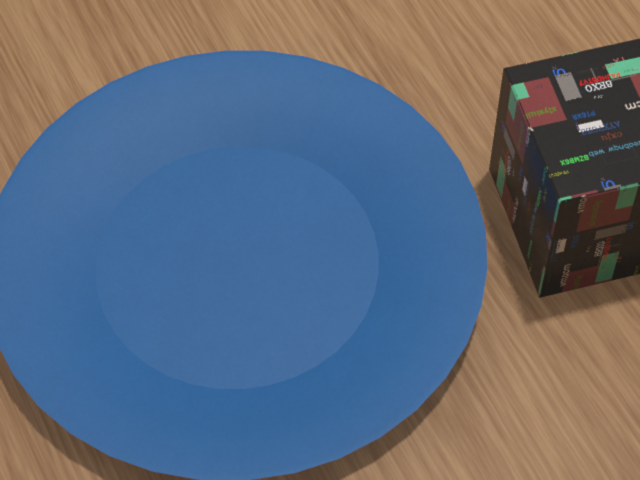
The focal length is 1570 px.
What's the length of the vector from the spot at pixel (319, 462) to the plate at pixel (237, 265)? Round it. Around 4 inches.
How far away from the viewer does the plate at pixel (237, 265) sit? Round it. Around 27 inches.
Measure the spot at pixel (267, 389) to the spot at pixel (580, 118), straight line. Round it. Around 7 inches.
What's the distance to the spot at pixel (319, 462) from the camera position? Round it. Around 24 inches.
